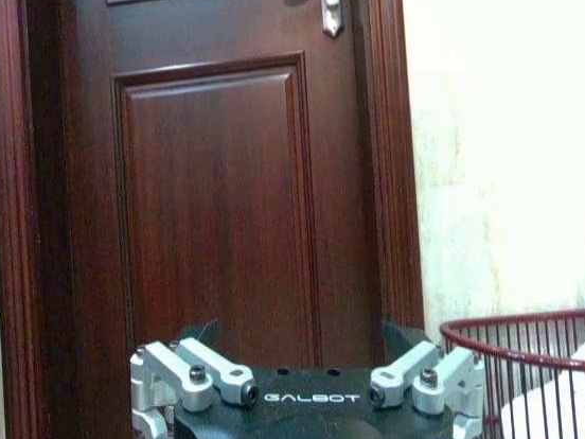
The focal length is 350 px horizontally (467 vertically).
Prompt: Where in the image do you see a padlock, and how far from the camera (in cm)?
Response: Can't see any padlock.

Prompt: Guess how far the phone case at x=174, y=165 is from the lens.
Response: No phone case in view.

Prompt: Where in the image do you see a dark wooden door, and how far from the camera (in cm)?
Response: x=214, y=189, 78 centimeters

